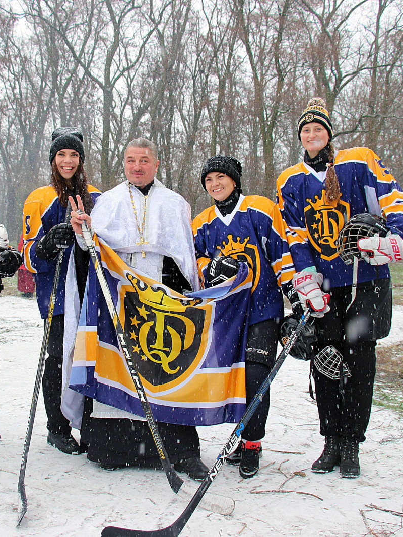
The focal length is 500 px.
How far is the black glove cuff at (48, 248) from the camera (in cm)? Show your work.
Opposite edges: (36, 256), (54, 240)
Actual size ~ 15.3 cm
Apparent size = sqrt((54 - 36)**2 + (256 - 240)**2) = 24 px
Distance = focal length * actual size / apparent size = 500 * 15.3 / 24 = 318.8 cm
